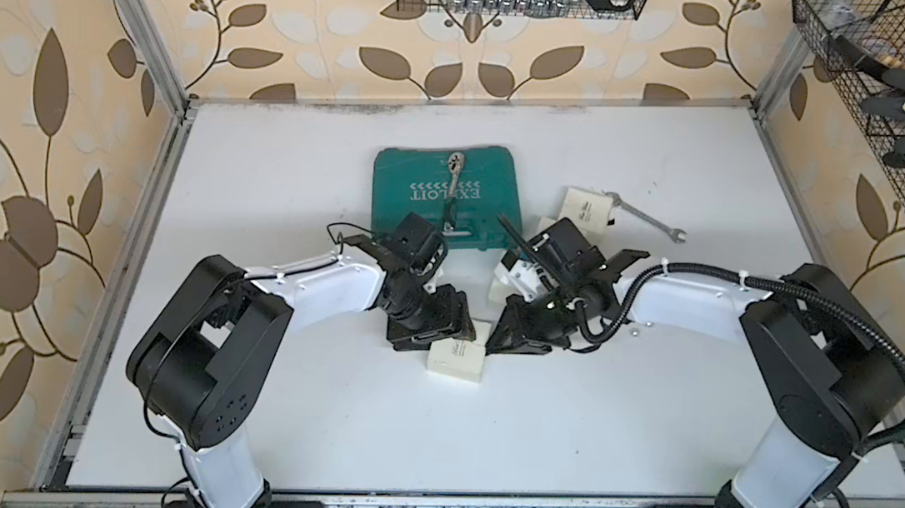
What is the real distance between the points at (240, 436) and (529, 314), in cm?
39.4
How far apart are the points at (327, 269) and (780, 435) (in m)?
0.439
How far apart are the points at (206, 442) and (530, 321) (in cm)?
45.2
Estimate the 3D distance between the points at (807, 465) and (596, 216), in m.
0.522
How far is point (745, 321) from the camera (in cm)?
50.1
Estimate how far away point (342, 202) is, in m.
1.071
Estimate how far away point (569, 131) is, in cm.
122.3
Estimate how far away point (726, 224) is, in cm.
104.9
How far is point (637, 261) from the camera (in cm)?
68.5
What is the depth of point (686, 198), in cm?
108.2
